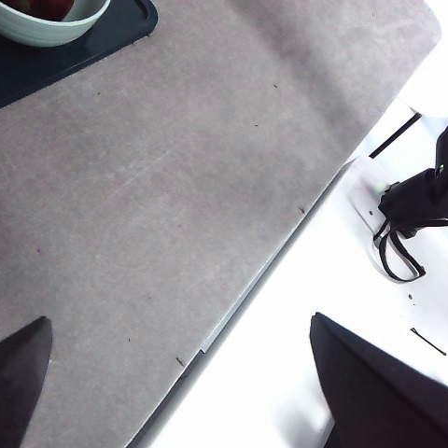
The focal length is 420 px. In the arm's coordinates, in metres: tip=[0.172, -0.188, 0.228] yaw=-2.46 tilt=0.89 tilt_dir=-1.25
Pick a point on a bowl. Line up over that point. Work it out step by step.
Bowl: pixel (36, 32)
Where the gripper would land: (66, 390)
Error right in the picture ~ -0.062 m
Error up in the picture ~ 0.250 m
Picture right, in the arm's axes = (cos(yaw), sin(yaw)) = (cos(-2.46), sin(-2.46)) = (-0.777, -0.630)
Picture up, in the arm's axes = (-sin(yaw), cos(yaw)) = (0.630, -0.777)
Move = error right * picture right + error up * picture up = -0.062 * (-0.777, -0.630) + 0.250 * (0.630, -0.777) = (0.206, -0.155) m
Goal = tip + move = (0.172, -0.188) + (0.206, -0.155) = (0.378, -0.343) m
Length of the move = sqrt(0.206**2 + (-0.155)**2) = 0.258 m
Lined up before the move (within 0.02 m)? 0.258 >= 0.02, so no
